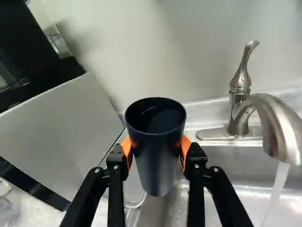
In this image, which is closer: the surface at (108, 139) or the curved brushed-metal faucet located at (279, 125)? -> the curved brushed-metal faucet located at (279, 125)
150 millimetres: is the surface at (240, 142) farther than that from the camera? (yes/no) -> yes
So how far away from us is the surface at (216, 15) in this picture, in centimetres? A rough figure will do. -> 30 centimetres
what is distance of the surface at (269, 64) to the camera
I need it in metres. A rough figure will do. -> 0.33 metres
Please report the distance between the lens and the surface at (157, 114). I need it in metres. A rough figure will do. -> 0.18 metres
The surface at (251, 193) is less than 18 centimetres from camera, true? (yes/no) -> no
